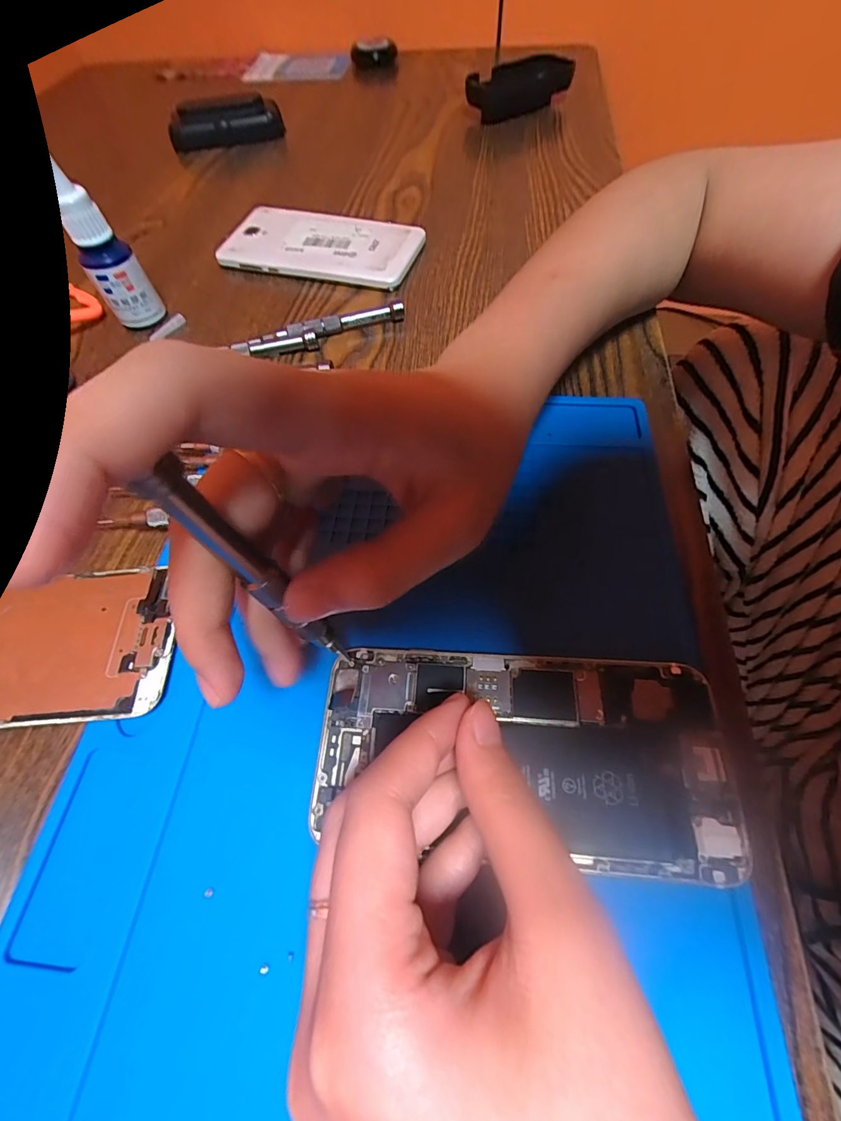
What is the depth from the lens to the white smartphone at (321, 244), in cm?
31.6
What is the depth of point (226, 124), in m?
0.408
